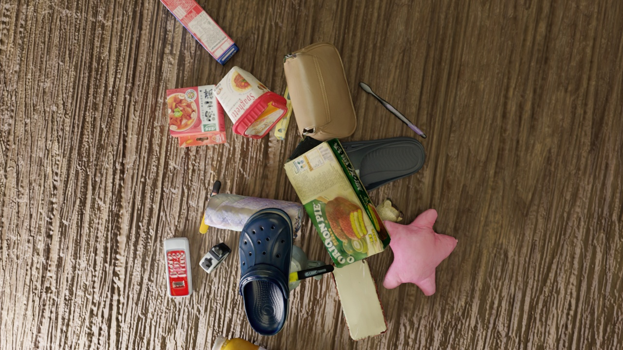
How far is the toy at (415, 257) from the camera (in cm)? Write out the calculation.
Edges: (428, 208), (428, 295)
True size parallel to the image plane ≈ 18.4 cm
Apparent size = 295 − 208 = 87 px
Focal length ≈ 450 px
Distance from the camera = focal length × true size / apparent size = 450 × 18.4 / 87 = 95.2 cm
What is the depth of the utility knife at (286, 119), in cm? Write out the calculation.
Edges: (288, 87), (275, 137)
True size parallel to the image plane ≈ 11.4 cm
Apparent size = √((288 − 275)² + (137 − 87)²) = 52 px
Distance from the camera = focal length × true size / apparent size = 450 × 11.4 / 52 = 98.7 cm
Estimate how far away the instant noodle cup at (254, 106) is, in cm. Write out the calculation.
Edges: (221, 80), (272, 127)
True size parallel to the image plane ≈ 14.9 cm
Apparent size = √((272 − 221)² + (127 − 80)²) = 69 px
Distance from the camera = focal length × true size / apparent size = 450 × 14.9 / 69 = 97.2 cm
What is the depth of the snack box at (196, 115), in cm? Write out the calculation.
Edges: (193, 86), (199, 145)
True size parallel to the image plane ≈ 13.2 cm
Apparent size = √((199 − 193)² + (145 − 86)²) = 59 px
Distance from the camera = focal length × true size / apparent size = 450 × 13.2 / 59 = 100.7 cm
